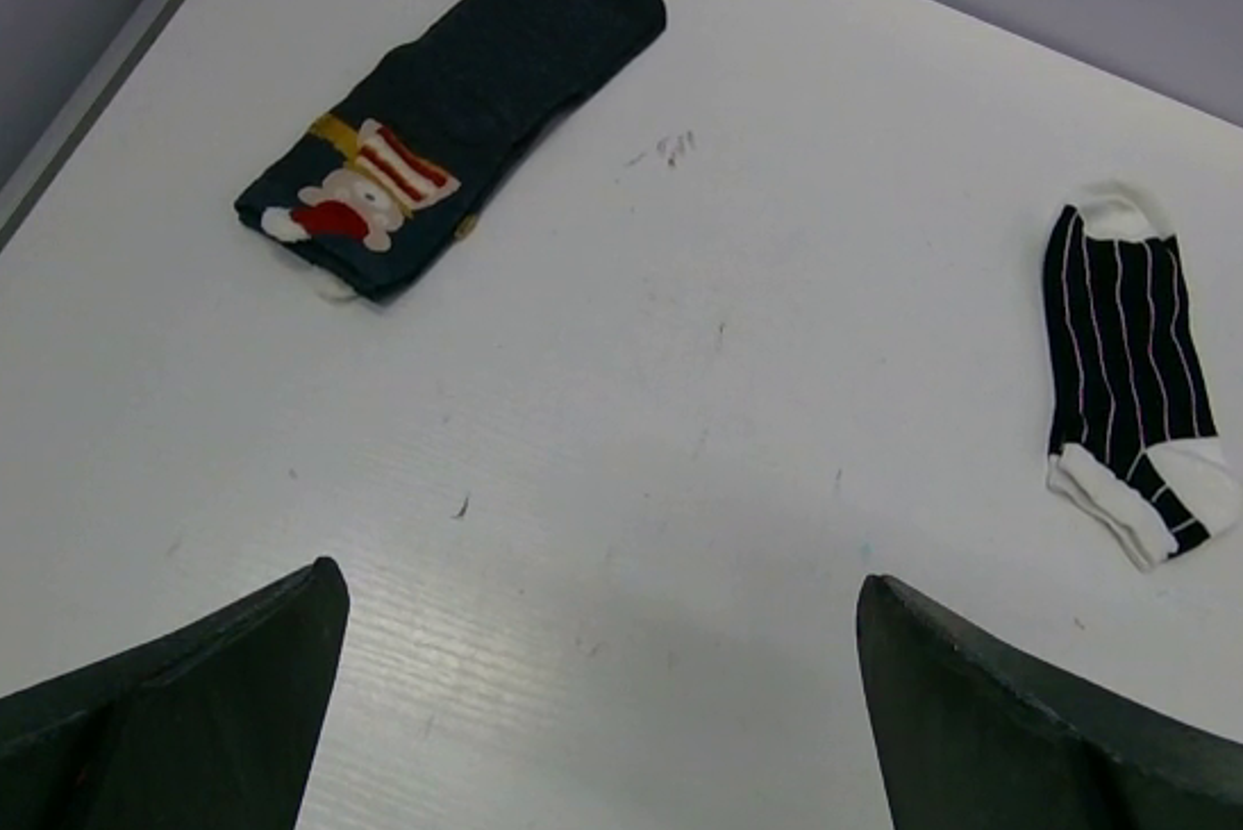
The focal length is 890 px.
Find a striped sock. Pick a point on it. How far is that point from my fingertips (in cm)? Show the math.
Where the fingertips would meet: at (599, 591), depth: about 14.9 cm
Striped sock: at (1135, 455), depth: about 42.4 cm
Ahead = object depth - fingertip depth = 42.4 - 14.9 = 27.5 cm
Right of the fingertips: about 24.6 cm
Down from the fingertips: about -3.2 cm
Straight-line distance = sqrt(ahead^2 + right^2 + down^2) = sqrt(27.5^2 + 24.6^2 + (-3.2)^2) = 37.0 cm
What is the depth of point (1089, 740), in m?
0.080
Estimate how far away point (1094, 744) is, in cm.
7.8
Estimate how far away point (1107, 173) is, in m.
0.493
